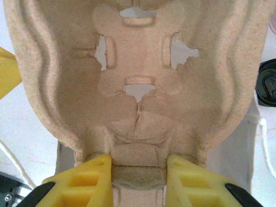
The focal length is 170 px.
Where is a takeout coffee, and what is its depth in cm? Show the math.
Pixel: (268, 86)
Edge pixels: (265, 61), (265, 106)
Span in the image = 106 - 61 = 45 px
Physical span ≈ 8.4 cm
Distance from the camera = focal length × physical span / span in the image = 170 × 8.4 / 45 = 31.7 cm
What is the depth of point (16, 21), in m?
0.07
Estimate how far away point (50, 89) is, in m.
0.08
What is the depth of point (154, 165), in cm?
8.7
